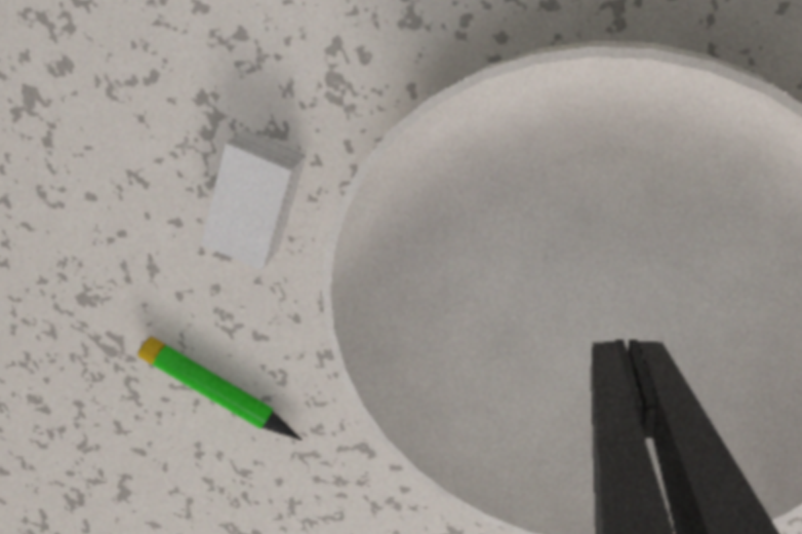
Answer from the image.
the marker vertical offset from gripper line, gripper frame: Down by 14.1 centimeters.
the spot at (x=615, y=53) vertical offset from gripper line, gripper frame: Up by 4.6 centimeters.
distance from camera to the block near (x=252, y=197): 34.2 centimeters.
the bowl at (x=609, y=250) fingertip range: 16.2 centimeters.
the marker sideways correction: Left by 16.1 centimeters.
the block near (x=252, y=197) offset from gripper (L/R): Left by 12.6 centimeters.
